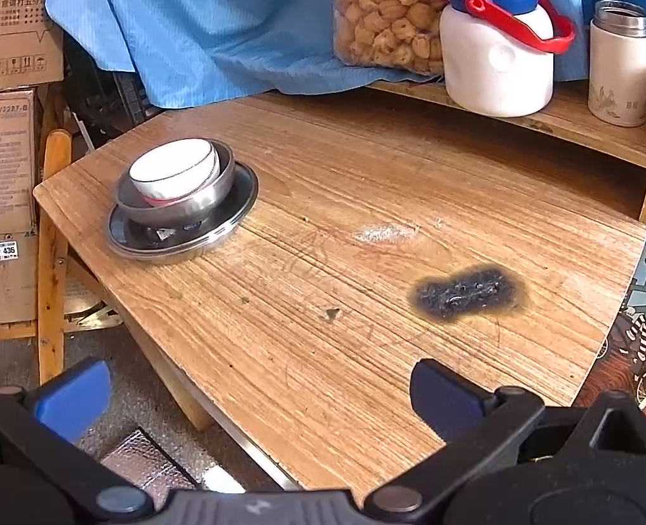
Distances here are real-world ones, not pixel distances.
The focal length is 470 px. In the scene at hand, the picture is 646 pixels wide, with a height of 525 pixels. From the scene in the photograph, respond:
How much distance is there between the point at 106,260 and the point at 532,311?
40.1cm

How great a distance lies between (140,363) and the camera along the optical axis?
1.249 m

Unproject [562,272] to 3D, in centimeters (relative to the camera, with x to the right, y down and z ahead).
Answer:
(19.6, 0.9, 34.7)

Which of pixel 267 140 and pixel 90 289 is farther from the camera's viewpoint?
pixel 90 289

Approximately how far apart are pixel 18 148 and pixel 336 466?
2.379 feet

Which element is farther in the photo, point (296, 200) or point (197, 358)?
point (296, 200)

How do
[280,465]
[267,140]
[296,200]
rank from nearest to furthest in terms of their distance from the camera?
[280,465] < [296,200] < [267,140]

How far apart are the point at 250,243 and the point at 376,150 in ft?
0.629

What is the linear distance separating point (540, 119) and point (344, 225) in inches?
8.51

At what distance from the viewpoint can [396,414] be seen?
28.6 cm

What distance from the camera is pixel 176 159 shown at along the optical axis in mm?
432

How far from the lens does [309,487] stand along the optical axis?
0.840 feet

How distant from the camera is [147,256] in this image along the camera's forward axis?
39.8 cm

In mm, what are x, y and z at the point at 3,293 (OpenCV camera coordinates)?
(-648, 68, 799)

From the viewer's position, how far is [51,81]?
2.121ft

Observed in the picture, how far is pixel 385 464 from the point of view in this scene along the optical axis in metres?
0.261

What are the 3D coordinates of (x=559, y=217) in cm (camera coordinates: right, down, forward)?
(22.0, -3.9, 39.5)

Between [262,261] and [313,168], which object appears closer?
[262,261]

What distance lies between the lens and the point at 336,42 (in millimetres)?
541

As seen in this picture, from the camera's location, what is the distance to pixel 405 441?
0.886 ft

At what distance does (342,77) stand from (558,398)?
433 millimetres

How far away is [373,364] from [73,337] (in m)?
1.323

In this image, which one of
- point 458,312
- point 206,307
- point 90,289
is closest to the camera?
point 458,312
